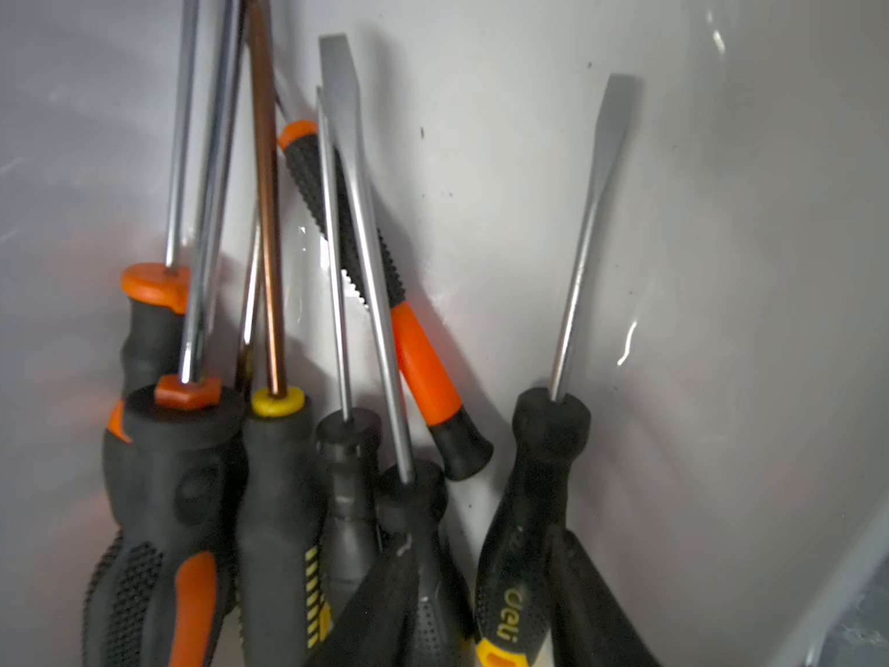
The flat-blade screwdriver @ (282,607) is positioned to the gripper's left.
The fingertips would draw level with the flat-blade screwdriver @ (282,607) after a forward move of 0.7cm.
